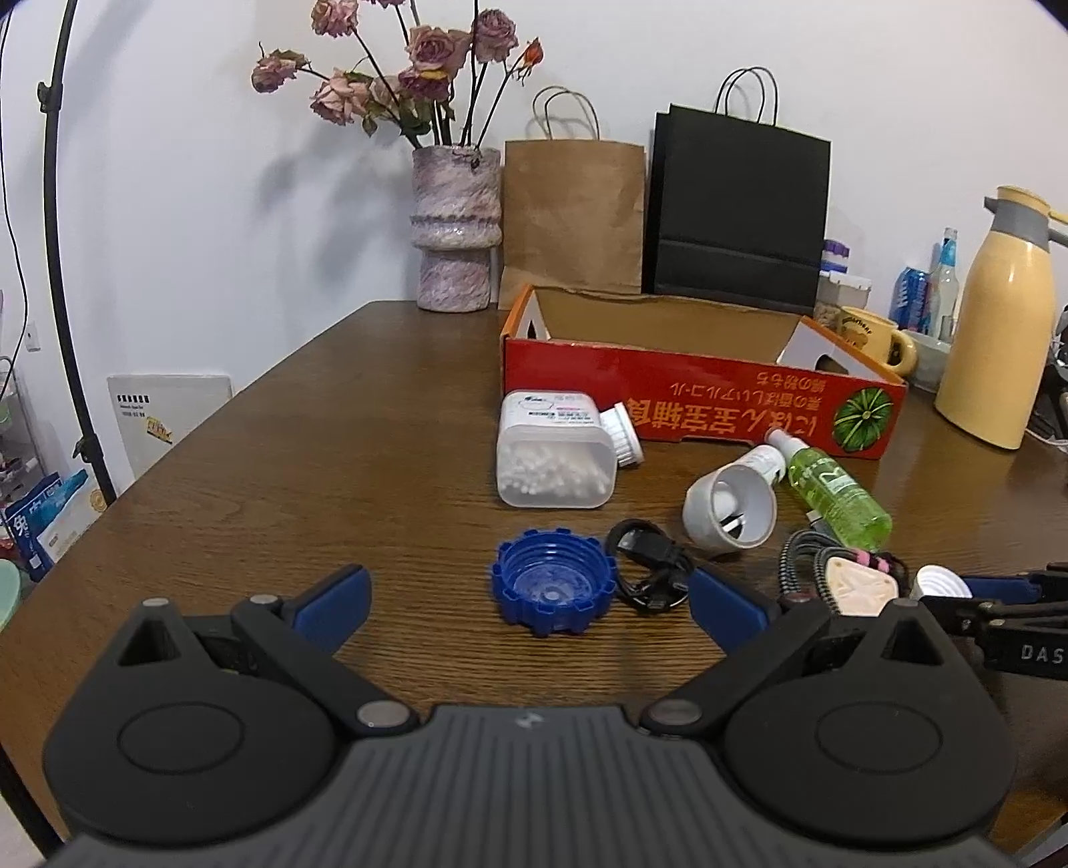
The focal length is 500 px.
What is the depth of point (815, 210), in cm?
57.5
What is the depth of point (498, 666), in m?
0.18
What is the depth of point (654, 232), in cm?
64.3
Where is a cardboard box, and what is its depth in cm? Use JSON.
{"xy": [691, 368], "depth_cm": 32.9}
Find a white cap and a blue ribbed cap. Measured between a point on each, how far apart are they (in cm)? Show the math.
White cap: pixel (632, 456), depth ≈ 31.2 cm
Blue ribbed cap: pixel (554, 579), depth ≈ 21.3 cm
Difference across the image ≈ 7.5 cm
Depth difference = 31.2 - 21.3 = 9.9 cm
Total distance = √(difference across the image² + depth difference²) = √(7.5² + 9.9²) = 12.4 cm
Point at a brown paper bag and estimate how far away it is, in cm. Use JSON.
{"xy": [573, 194], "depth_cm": 65.0}
